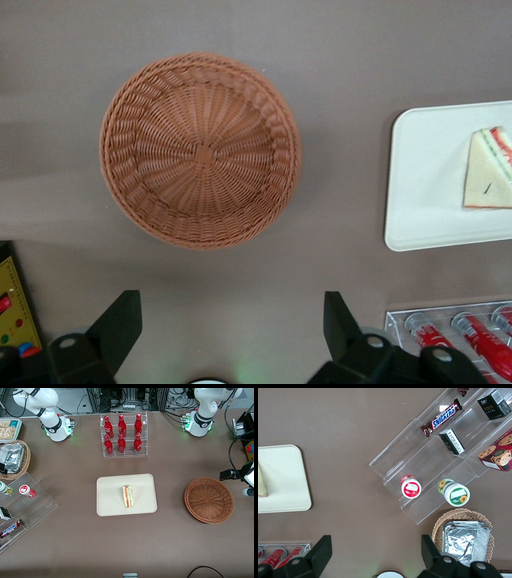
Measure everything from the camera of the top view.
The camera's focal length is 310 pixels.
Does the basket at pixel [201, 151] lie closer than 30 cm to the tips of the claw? nope
